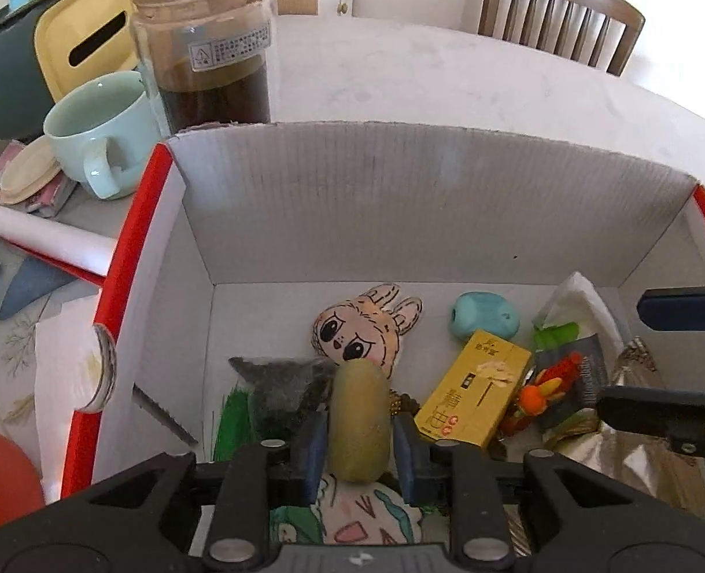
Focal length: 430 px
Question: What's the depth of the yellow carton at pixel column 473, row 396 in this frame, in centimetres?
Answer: 17.7 cm.

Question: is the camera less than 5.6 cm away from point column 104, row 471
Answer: No.

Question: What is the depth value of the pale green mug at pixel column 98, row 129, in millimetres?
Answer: 229 mm.

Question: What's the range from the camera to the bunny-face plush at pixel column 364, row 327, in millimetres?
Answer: 206 mm.

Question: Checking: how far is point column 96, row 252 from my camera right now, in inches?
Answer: 9.4 in.

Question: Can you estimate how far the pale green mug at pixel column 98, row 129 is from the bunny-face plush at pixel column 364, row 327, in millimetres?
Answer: 208 mm.

